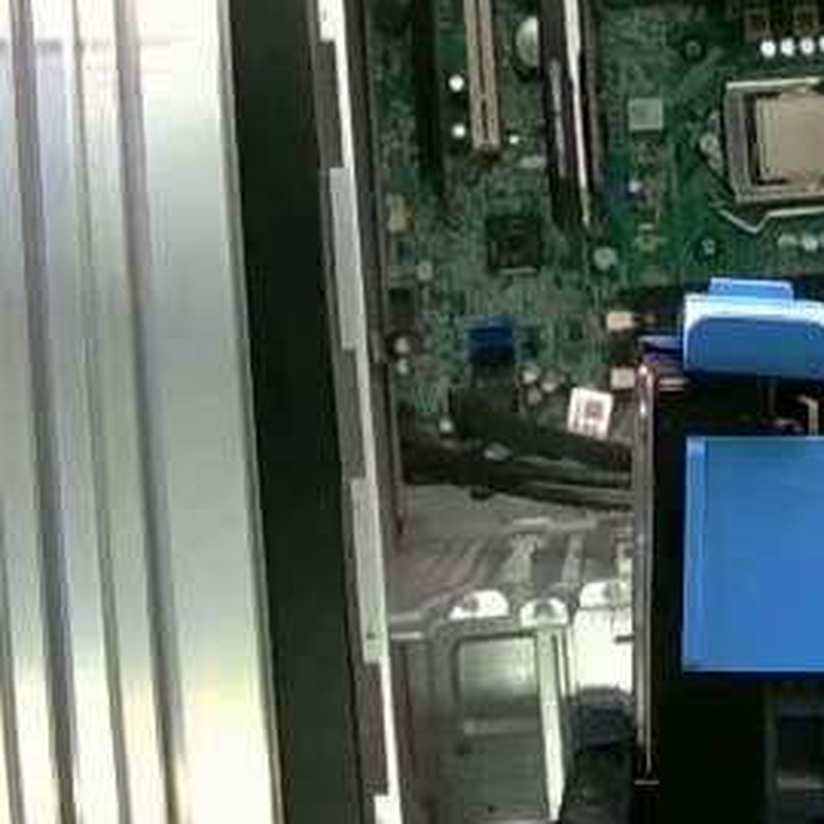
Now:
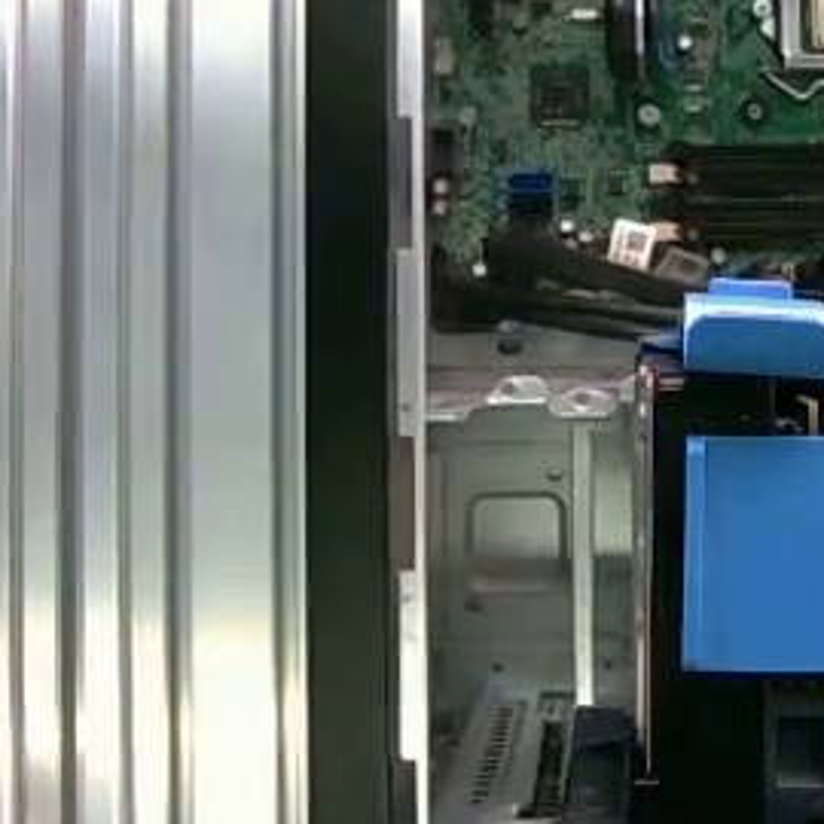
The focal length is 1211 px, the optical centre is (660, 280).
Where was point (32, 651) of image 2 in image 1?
out of view
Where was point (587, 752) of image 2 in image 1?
on the gripper
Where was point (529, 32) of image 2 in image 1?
[480, 182]
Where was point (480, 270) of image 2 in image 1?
[447, 425]
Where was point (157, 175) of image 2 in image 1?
[123, 344]
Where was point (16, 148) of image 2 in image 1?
out of view
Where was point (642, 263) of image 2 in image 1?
[601, 431]
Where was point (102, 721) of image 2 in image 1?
out of view
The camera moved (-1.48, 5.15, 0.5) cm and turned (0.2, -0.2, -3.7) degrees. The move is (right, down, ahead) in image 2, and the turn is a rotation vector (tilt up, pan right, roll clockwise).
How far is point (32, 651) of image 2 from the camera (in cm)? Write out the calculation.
In image 1: out of view, so can't triangulate
Estimated depth ~ 44.2 cm
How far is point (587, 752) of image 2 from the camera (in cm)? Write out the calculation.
In image 1: it moves with the camera, so can't triangulate
Estimated depth ~ 13.5 cm
